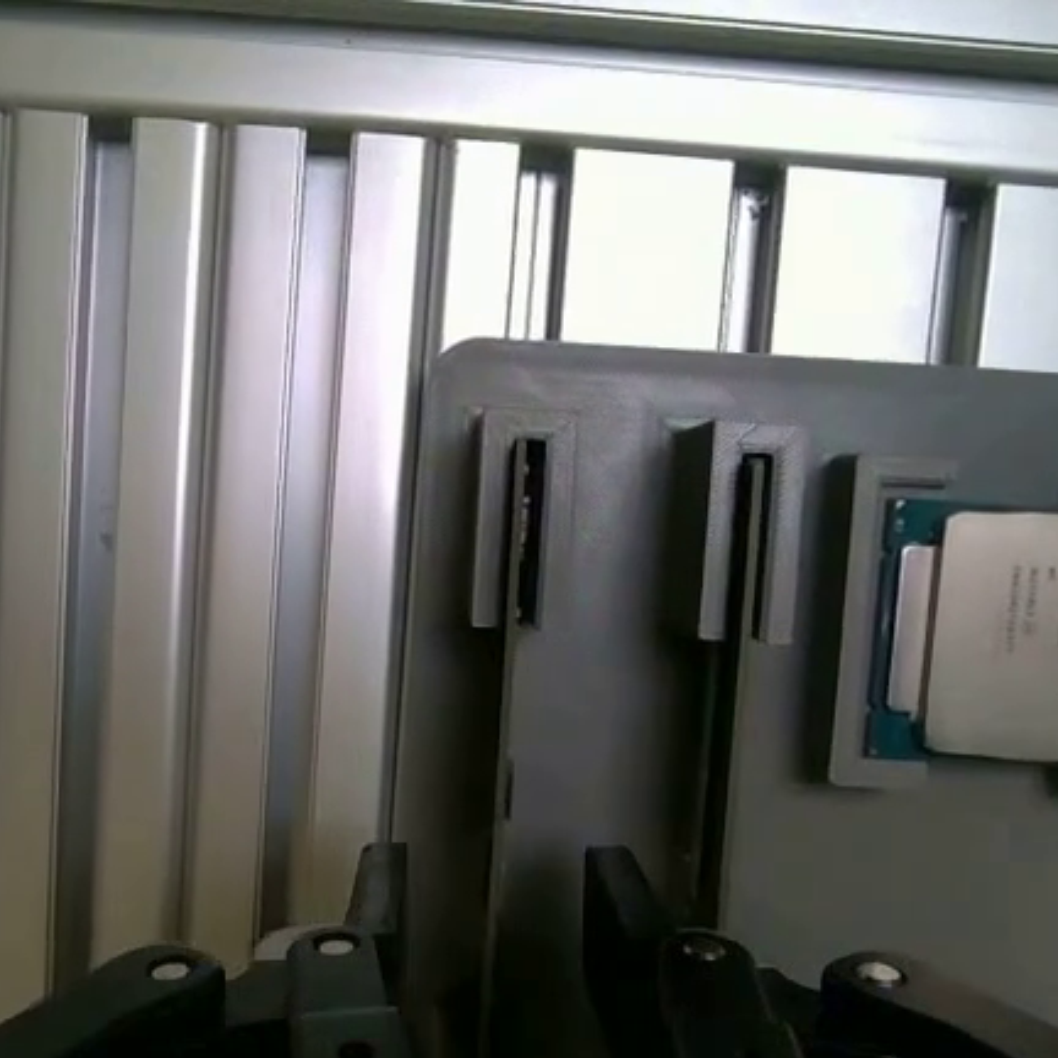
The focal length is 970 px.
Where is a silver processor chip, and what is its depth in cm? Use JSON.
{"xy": [1044, 601], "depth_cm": 16.2}
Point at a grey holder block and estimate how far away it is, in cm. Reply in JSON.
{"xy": [880, 478], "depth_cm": 16.3}
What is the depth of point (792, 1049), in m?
0.084
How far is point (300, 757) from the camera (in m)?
0.187
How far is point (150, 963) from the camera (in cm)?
10.1
